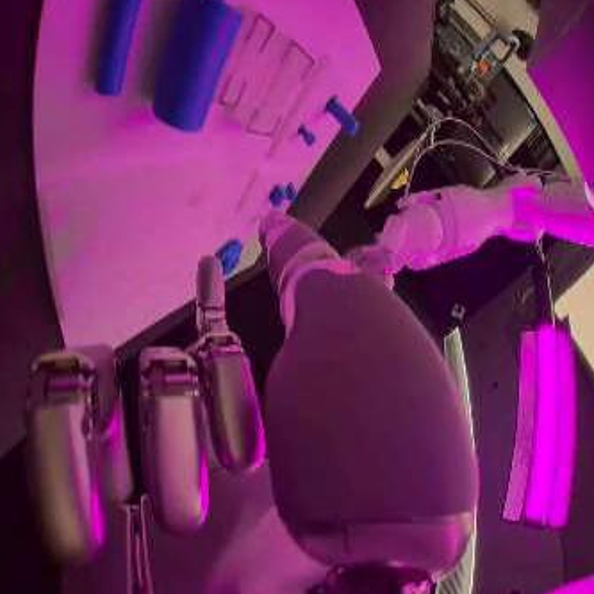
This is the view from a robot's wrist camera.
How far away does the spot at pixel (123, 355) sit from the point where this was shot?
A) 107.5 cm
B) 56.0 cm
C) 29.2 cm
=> C
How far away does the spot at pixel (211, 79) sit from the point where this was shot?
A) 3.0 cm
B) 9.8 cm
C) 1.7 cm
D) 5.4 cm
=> B
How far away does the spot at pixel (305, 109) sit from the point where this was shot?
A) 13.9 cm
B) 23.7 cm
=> B
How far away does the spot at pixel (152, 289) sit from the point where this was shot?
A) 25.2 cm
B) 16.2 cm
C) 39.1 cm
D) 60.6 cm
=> A
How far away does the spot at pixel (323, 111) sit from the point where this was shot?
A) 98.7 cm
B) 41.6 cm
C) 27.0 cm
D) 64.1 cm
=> C
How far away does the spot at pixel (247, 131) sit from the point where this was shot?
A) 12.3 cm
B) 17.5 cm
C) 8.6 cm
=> B
